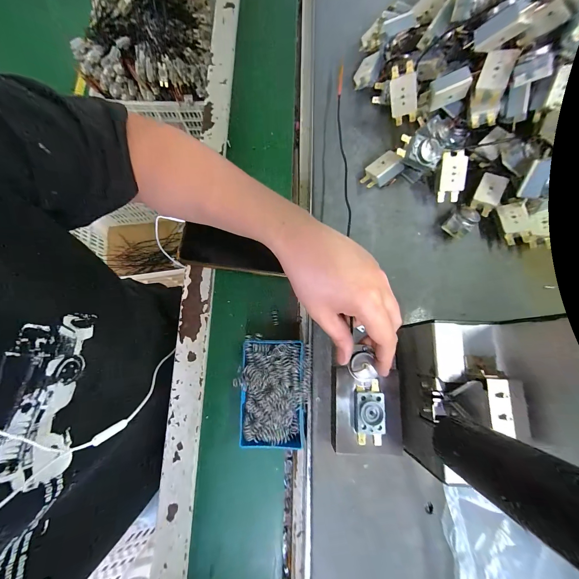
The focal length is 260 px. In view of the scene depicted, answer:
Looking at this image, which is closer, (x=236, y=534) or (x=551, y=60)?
(x=551, y=60)

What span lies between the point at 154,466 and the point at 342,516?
0.21m

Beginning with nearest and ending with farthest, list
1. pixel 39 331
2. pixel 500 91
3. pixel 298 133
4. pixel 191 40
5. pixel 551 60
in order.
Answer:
pixel 39 331
pixel 551 60
pixel 500 91
pixel 298 133
pixel 191 40

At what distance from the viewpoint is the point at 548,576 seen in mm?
237

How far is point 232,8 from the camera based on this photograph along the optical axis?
440 millimetres

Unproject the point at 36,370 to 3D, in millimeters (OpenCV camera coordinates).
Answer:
(-184, 59, 190)

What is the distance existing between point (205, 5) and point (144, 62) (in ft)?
0.83

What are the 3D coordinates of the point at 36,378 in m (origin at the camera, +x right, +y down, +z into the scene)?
(-0.184, 0.064, 0.190)

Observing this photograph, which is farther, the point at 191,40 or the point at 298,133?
the point at 191,40

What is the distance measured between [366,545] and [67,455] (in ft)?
0.94

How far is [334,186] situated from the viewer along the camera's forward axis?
0.34m

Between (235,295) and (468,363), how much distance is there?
0.858 feet

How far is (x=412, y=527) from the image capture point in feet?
0.86

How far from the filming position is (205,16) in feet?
2.59

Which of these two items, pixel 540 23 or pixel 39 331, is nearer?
pixel 39 331

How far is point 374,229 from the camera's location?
33.3 cm

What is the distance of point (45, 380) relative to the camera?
198 millimetres

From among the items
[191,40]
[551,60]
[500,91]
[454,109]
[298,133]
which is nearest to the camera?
[551,60]

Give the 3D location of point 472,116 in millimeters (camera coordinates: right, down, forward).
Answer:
(212, -200, 304)

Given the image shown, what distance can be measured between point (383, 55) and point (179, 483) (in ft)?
1.89

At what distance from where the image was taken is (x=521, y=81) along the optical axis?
0.26 meters

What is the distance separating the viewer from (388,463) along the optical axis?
27.4cm

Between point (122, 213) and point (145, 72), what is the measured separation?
484 millimetres
